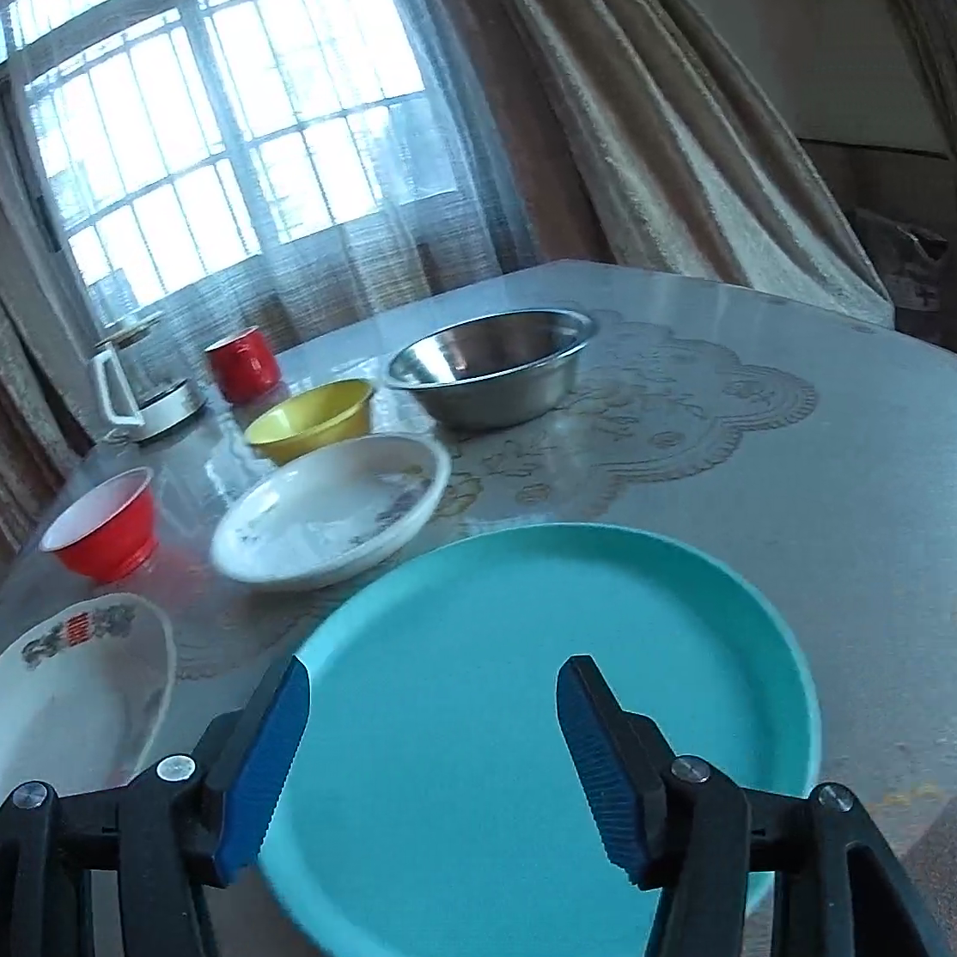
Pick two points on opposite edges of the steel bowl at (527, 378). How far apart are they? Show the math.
True size ≈ 11.8 cm
Edge pixels: (413, 393), (581, 349)
Apparent size = √((581 − 413)² + (393 − 349)²) = 174 px
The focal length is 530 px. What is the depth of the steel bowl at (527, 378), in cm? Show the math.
Distance from the camera = focal length × true size ÷ apparent size = 530 × 11.8 ÷ 174 = 35.9 cm
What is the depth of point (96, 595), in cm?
35.8
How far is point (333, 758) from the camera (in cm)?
18.5
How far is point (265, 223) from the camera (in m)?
1.089
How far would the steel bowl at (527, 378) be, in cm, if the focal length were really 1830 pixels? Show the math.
Distance from the camera = focal length × true size ÷ apparent size = 1830 × 11.8 ÷ 174 = 124.1 cm
